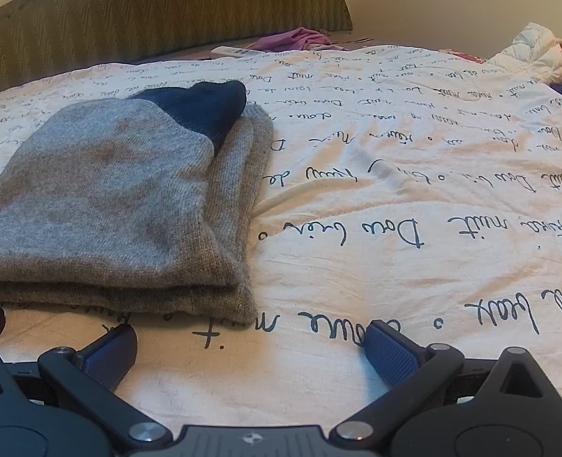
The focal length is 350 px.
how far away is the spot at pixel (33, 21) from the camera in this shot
71.4 cm.
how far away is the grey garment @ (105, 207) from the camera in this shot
17.4 cm.
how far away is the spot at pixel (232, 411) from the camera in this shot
10.8 cm.
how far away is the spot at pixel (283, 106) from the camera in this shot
38.0 cm.
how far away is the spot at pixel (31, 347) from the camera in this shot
12.0 cm.
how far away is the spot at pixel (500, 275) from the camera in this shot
15.9 cm.
